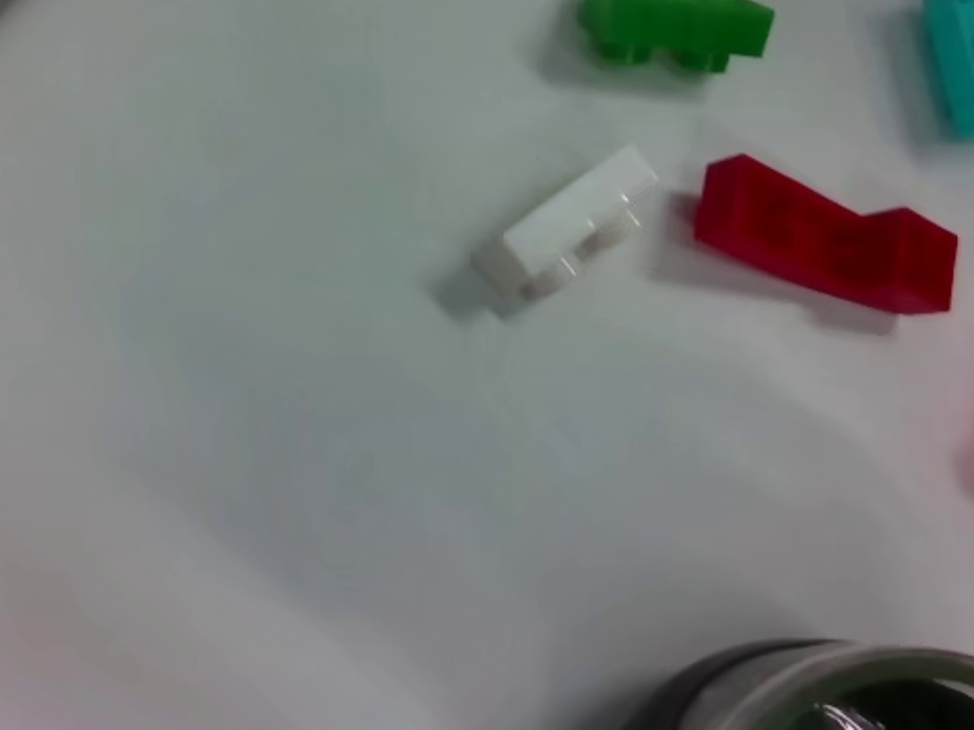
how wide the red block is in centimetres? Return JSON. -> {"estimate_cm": 1.6}
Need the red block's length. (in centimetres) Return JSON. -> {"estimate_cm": 4.9}
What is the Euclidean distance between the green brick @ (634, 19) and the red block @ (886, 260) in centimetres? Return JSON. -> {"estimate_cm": 6.4}
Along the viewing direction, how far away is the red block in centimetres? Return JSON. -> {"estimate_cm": 23.2}
